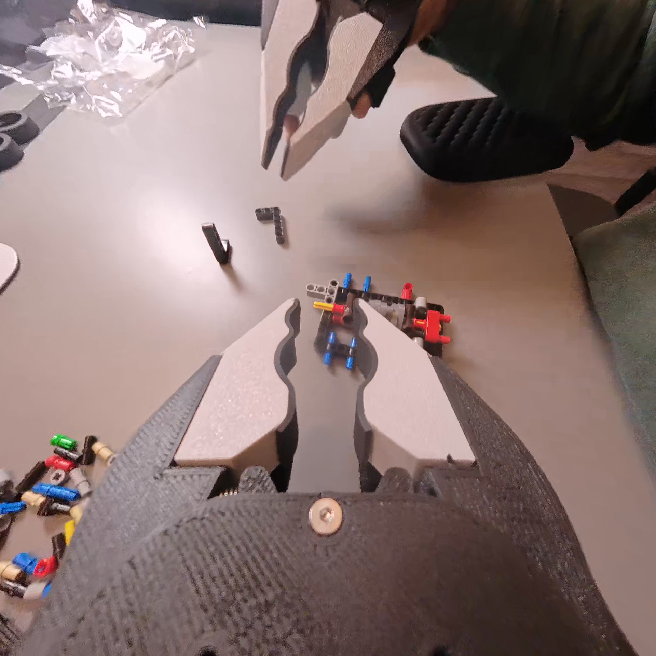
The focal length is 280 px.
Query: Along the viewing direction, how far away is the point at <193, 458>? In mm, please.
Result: The camera is separated from the point at <193, 458> by 64mm.
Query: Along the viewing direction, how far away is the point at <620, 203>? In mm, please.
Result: The camera is separated from the point at <620, 203> by 600mm.
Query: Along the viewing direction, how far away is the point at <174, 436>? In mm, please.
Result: The camera is separated from the point at <174, 436> by 68mm.
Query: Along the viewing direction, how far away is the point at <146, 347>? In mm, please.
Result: The camera is separated from the point at <146, 347> by 198mm.
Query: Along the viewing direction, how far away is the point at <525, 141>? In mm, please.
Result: The camera is separated from the point at <525, 141> by 294mm.
